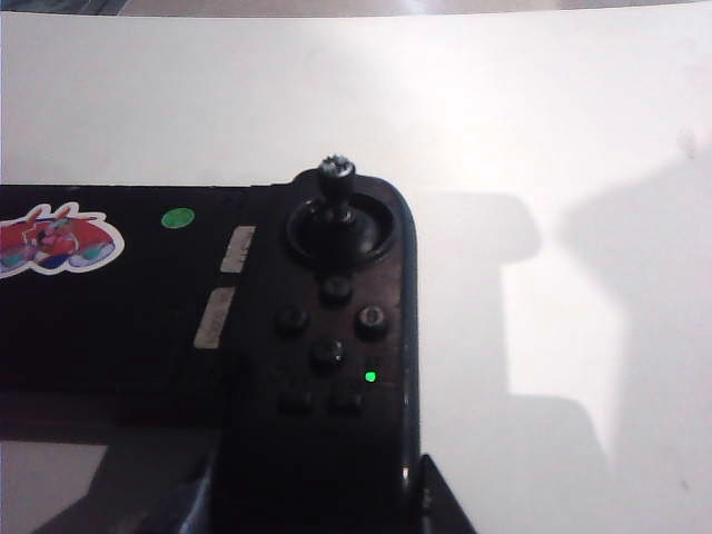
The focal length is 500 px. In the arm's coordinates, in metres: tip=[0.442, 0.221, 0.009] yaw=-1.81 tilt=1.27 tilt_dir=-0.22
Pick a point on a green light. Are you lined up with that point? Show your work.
Green light: pixel (371, 377)
Going straight down, the gripper lands at: (315, 462)
Offset right in the image ≈ 0.011 m
Offset up in the image ≈ 0.014 m
Image right, in the arm's axes = (cos(yaw), sin(yaw)) = (cos(-1.81), sin(-1.81)) = (-0.237, -0.972)
Image up, in the arm's axes = (-sin(yaw), cos(yaw)) = (0.972, -0.237)
Move = offset right × image right + offset up × image up = 0.011 × (-0.237, -0.972) + 0.014 × (0.972, -0.237) = (0.011, -0.014) m
Goal = tip + move = (0.442, 0.221) + (0.011, -0.014) = (0.453, 0.207) m
Distance to move = √(0.011² + (-0.014)²) = 0.018 m
Lined up (within 0.02 m)? 0.018 < 0.02, so yes
